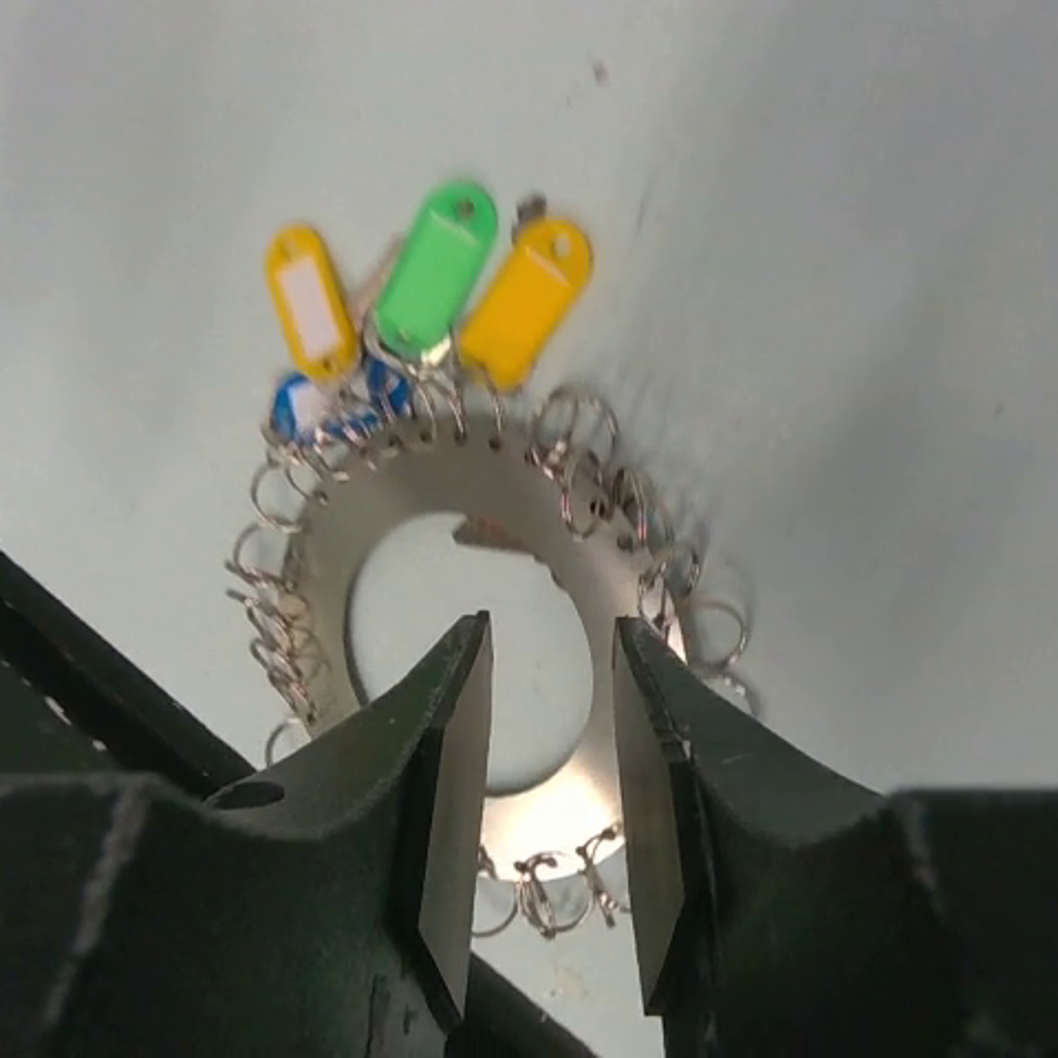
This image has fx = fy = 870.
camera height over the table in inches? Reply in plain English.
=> The lens's height over the table is 8.4 inches.
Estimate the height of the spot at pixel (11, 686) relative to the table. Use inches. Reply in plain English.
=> The spot at pixel (11, 686) is 0.0 inches above the table.
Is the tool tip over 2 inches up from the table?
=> Yes.
